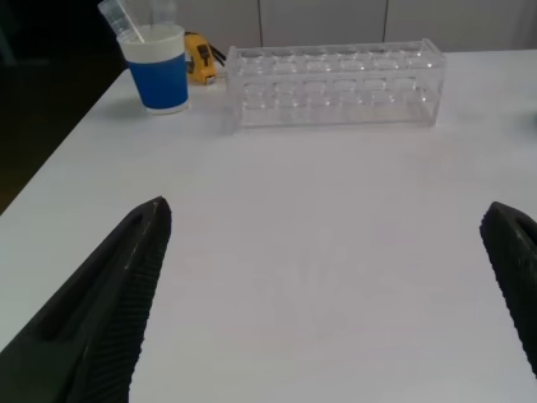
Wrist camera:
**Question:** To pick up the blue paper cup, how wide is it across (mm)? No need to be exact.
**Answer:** approx. 62 millimetres

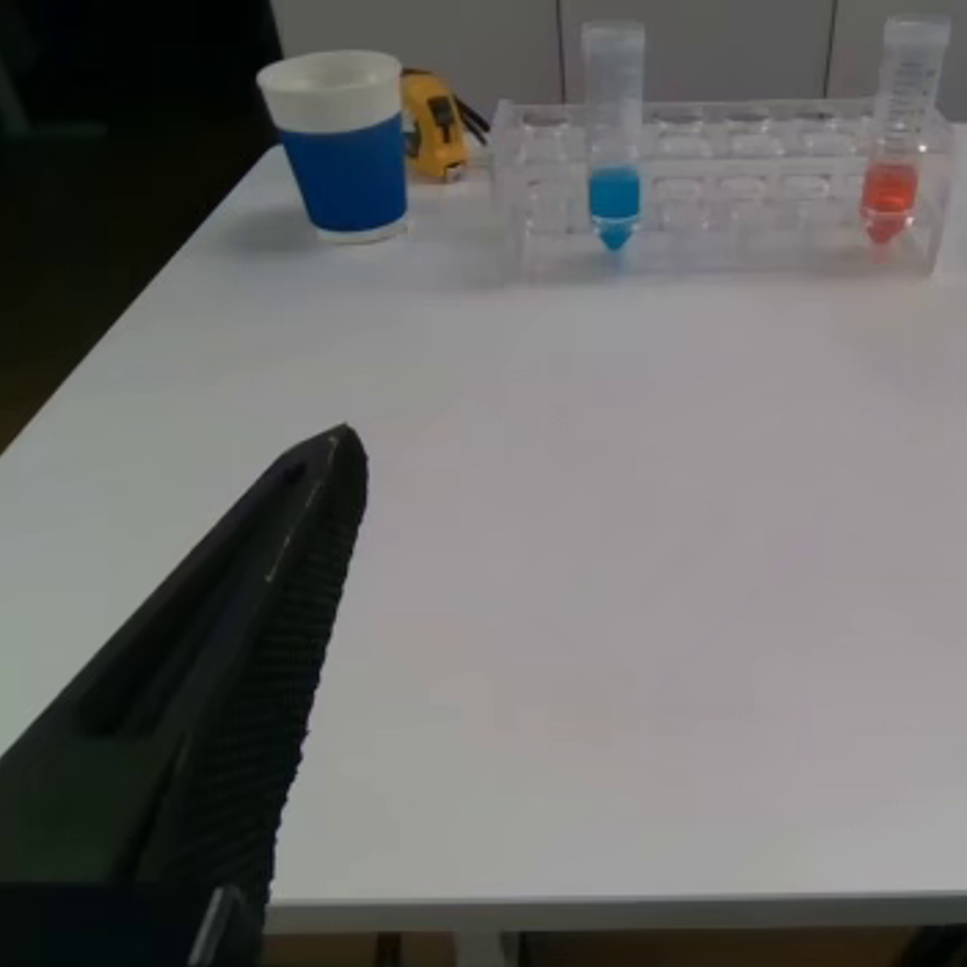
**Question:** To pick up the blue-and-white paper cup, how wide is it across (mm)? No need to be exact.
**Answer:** approx. 61 millimetres

